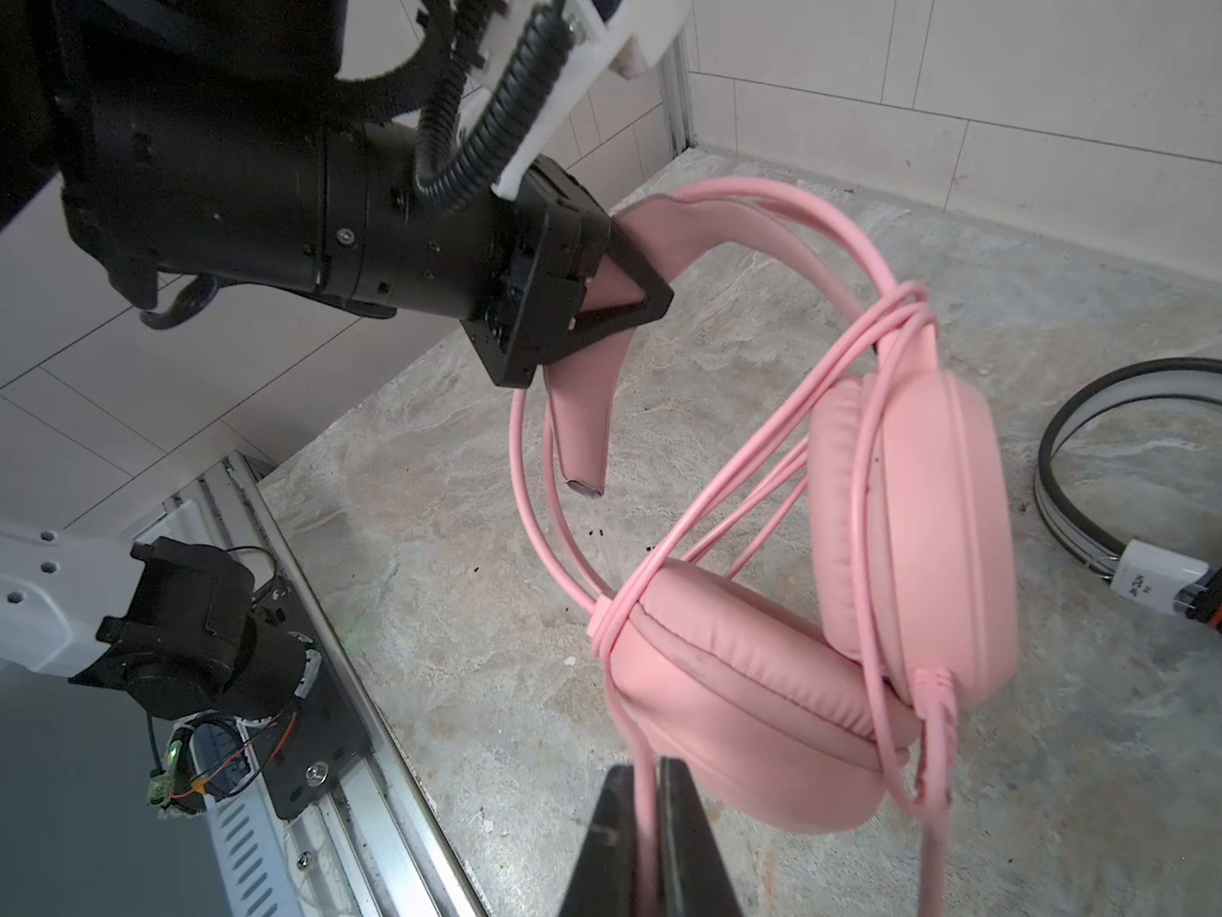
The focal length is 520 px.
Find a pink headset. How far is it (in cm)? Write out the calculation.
Pixel: (791, 708)
Edge pixels: (590, 617), (1005, 494)
Apparent size = √((1005 - 590)² + (617 - 494)²) = 433 px
Physical size ≈ 12.3 cm
Depth = focal length · physical size / apparent size = 520 · 12.3 / 433 = 14.8 cm
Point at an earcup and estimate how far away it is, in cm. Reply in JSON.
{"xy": [745, 699], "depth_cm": 14.0}
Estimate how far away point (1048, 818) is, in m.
0.29
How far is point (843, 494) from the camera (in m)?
0.14
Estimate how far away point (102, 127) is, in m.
0.12
